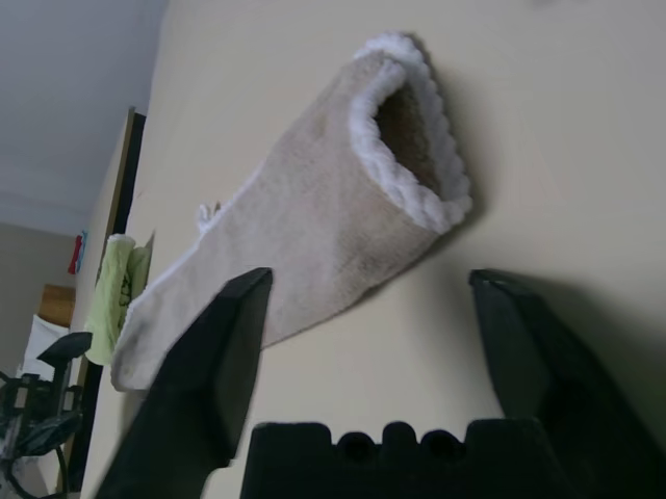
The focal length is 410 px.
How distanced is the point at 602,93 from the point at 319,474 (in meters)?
0.115

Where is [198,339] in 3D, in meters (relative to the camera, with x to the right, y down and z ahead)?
(-0.028, 0.019, 0.089)

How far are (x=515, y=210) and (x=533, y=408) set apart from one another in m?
0.058

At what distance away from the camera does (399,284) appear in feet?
0.510

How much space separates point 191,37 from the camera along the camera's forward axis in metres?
0.747

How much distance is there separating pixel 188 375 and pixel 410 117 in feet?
0.404

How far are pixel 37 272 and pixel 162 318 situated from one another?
90.51 inches

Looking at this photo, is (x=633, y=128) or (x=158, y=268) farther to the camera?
(x=158, y=268)

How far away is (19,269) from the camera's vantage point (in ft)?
7.136

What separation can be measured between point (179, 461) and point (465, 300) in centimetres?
9.3

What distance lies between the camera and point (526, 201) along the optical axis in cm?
11.9

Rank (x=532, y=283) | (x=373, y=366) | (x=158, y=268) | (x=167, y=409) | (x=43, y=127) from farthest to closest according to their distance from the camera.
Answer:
(x=43, y=127) > (x=158, y=268) > (x=373, y=366) > (x=532, y=283) > (x=167, y=409)

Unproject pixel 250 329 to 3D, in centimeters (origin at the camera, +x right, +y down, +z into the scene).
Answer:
(-2.0, 2.0, 10.6)

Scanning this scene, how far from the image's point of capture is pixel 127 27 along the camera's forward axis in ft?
4.287

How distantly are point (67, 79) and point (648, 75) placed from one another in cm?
183.5

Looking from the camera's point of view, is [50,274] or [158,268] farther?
[50,274]

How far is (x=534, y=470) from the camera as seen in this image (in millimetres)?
61

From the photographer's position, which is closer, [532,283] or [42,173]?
[532,283]

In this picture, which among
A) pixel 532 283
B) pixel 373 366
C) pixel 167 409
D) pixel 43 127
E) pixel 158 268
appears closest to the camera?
pixel 167 409

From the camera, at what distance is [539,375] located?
0.276 feet

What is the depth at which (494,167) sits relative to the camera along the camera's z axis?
130mm

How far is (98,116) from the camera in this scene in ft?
5.453

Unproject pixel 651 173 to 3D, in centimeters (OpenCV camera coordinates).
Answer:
(7.5, -1.9, 9.3)
